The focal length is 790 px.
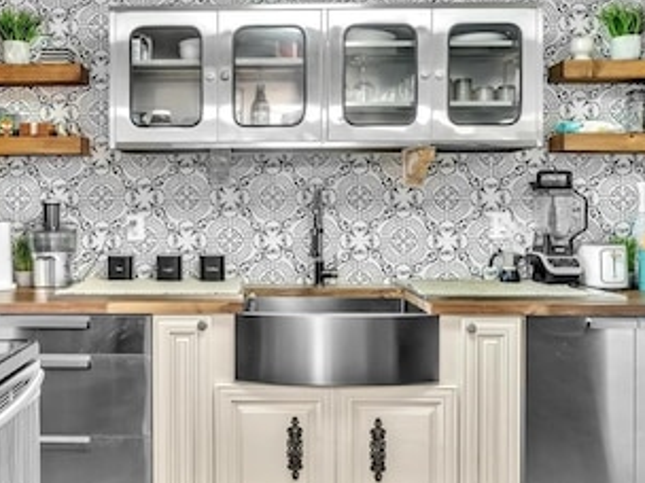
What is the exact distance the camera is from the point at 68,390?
2798 mm

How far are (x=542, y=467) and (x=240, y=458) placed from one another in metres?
1.08

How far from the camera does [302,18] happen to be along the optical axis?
3227 mm

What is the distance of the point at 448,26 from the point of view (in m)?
3.28

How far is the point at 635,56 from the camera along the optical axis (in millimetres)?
3550

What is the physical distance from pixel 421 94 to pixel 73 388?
5.83 ft

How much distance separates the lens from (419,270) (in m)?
3.63

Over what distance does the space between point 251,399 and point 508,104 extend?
157cm

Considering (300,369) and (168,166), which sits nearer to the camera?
(300,369)

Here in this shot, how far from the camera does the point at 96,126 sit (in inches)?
138

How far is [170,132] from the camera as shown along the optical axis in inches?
126

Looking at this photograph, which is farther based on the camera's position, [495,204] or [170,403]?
[495,204]

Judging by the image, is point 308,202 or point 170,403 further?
point 308,202

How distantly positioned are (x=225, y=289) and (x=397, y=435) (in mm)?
854

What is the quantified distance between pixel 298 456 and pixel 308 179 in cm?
125

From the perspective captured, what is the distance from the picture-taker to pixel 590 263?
3453 millimetres

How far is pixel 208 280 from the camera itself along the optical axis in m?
3.44

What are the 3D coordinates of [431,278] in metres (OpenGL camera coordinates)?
(0.48, -0.17, -3.62)

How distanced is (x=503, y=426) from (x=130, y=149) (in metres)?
1.83

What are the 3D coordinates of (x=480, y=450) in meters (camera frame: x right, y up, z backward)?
(0.56, -0.76, -2.97)

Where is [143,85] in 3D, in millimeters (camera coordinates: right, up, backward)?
(-744, 645, -3215)
